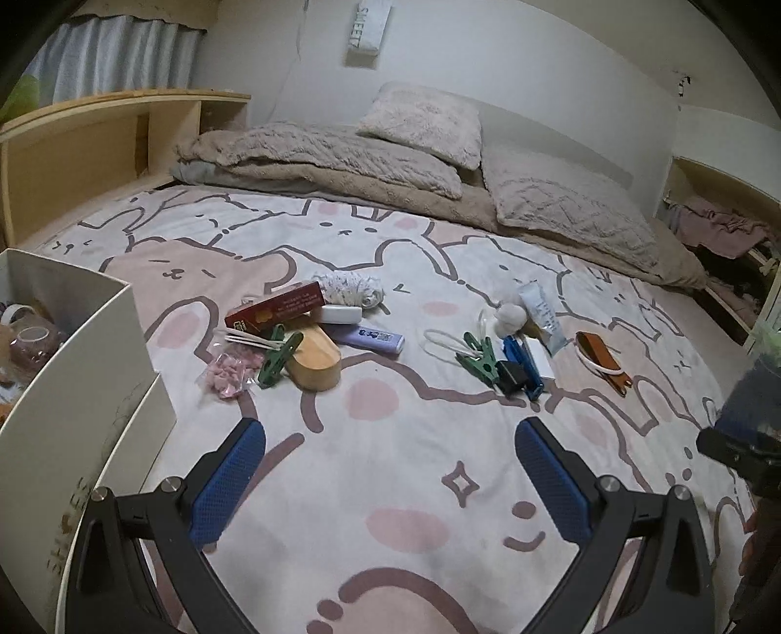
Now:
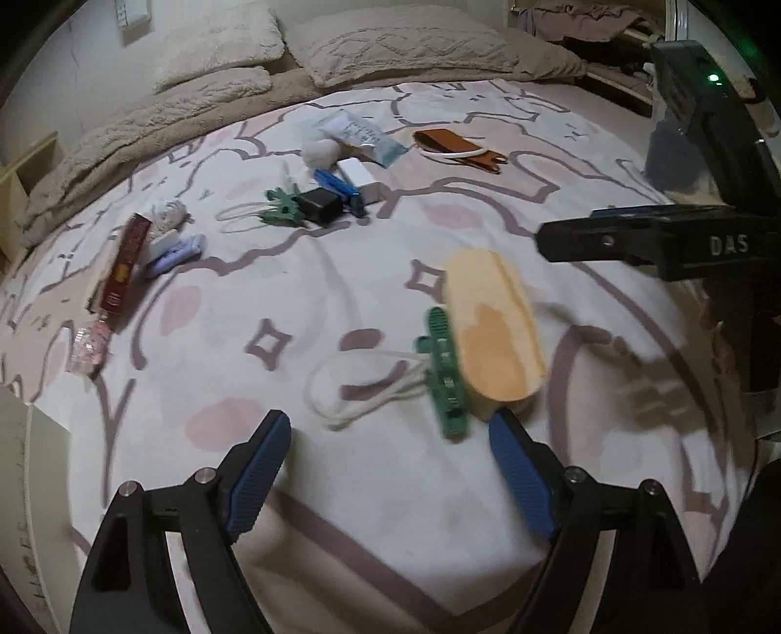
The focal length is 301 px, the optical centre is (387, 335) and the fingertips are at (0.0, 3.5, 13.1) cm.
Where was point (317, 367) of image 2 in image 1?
[493, 517]
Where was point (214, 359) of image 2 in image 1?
[409, 471]
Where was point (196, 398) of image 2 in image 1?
[383, 496]
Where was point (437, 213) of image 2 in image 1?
[582, 424]
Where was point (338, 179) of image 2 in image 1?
[526, 358]
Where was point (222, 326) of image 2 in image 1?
[420, 446]
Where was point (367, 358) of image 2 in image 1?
[525, 524]
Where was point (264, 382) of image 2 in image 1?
[454, 514]
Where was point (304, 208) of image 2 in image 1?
[501, 376]
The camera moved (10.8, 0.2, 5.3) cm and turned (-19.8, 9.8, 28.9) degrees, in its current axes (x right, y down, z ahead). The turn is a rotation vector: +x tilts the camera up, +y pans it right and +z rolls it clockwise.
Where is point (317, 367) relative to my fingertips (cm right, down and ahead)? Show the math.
Same point in image 1: (493, 517)
Lens distortion: too large to triangulate
Estimated depth ≈ 14.6 cm
Right of the camera = (x - centre x) * depth / focal length = (317 - 387) * 14.6 / 301 = -3.4 cm
Down from the camera = (y - centre y) * depth / focal length = (367 - 335) * 14.6 / 301 = 1.6 cm
Offset = (right, down, depth) - fingertips = (-3.4, 1.6, 14.6) - (0.0, 3.5, 13.1) = (-3.4, -1.9, 1.5) cm
Between the fingers? no
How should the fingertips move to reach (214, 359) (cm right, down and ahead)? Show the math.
Same point in image 1: (409, 471)
Lens distortion: too large to triangulate
Estimated depth ≈ 15.4 cm
Right of the camera ≈ -10.1 cm
Down from the camera ≈ 1.4 cm
Offset = (right, down, depth) - fingertips = (-10.1, 1.4, 15.4) - (0.0, 3.5, 13.1) = (-10.1, -2.1, 2.3) cm
Between the fingers? no
